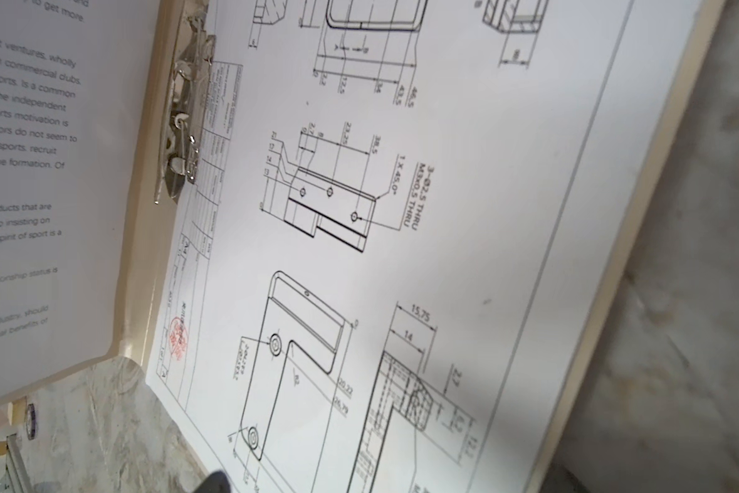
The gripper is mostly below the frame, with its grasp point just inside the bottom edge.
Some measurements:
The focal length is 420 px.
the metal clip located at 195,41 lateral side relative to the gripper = Left.
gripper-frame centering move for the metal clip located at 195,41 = Left by 0.096 metres, then up by 0.080 metres.
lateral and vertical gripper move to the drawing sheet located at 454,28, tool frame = Right by 0.019 metres, then up by 0.086 metres.
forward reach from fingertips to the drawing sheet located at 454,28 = 0.064 metres.
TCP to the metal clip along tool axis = 0.175 metres.
